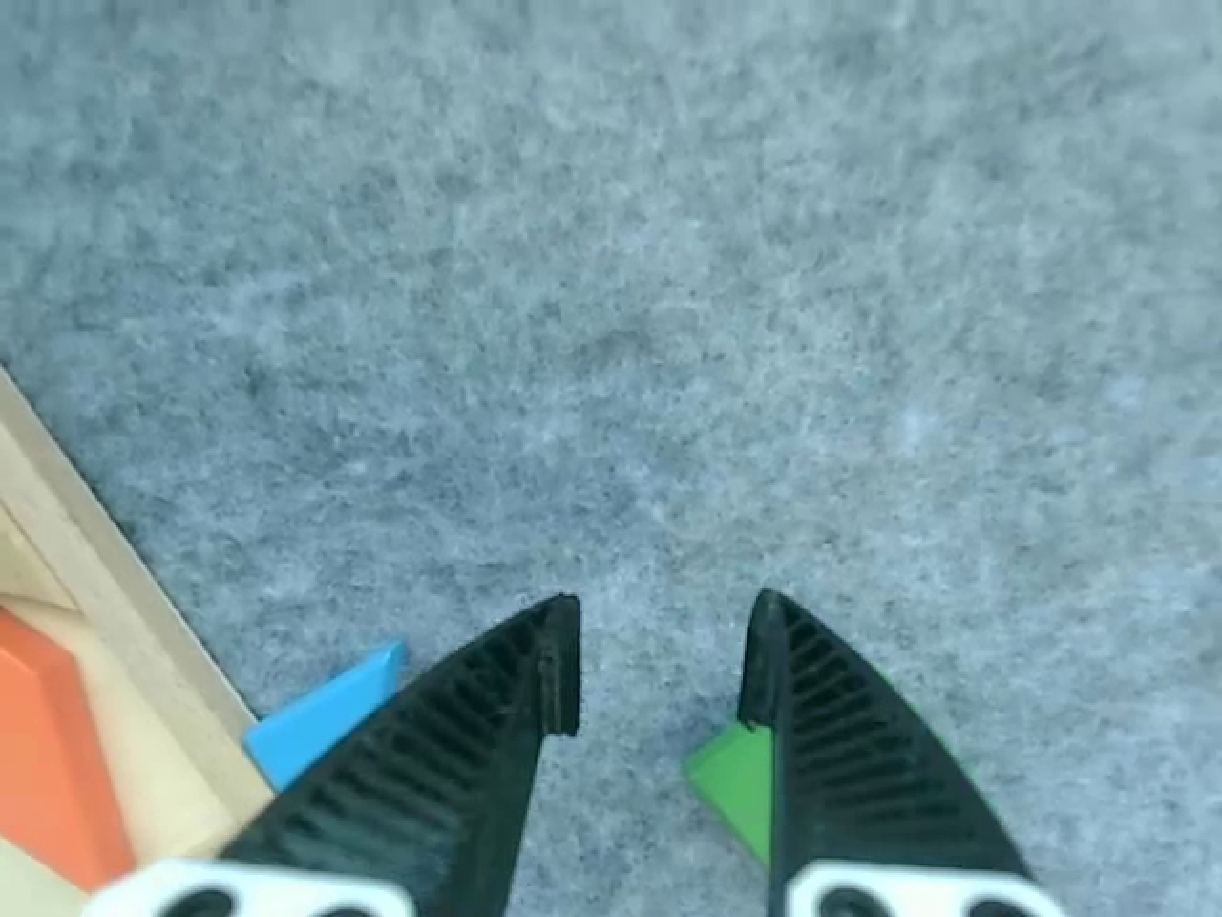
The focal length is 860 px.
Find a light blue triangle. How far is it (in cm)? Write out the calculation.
Location: (294, 736)
Opposite edges: (258, 764), (400, 666)
Size in the image = √((400 - 258)² + (764 - 666)²) = 173 px
Physical size ≈ 3.1 cm
Distance from the camera = focal length × physical size / size in the image = 860 × 3.1 / 173 = 15.4 cm
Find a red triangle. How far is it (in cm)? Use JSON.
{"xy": [62, 816], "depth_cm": 15.7}
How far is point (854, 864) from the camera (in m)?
0.078
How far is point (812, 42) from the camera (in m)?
0.133
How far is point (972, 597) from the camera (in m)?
0.144
